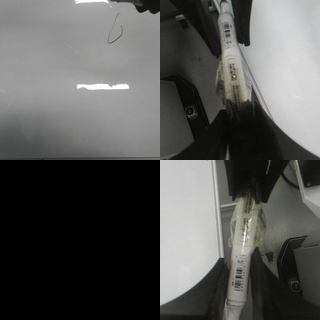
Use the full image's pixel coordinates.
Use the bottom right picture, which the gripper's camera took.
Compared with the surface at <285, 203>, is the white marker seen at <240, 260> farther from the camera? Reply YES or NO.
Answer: NO.
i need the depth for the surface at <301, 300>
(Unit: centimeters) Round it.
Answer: 7
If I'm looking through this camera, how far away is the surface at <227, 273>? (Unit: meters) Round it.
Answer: 0.12
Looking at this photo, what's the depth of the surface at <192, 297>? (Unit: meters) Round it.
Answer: 0.07
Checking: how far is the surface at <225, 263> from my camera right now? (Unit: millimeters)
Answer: 119
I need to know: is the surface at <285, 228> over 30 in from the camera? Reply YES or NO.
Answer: YES.
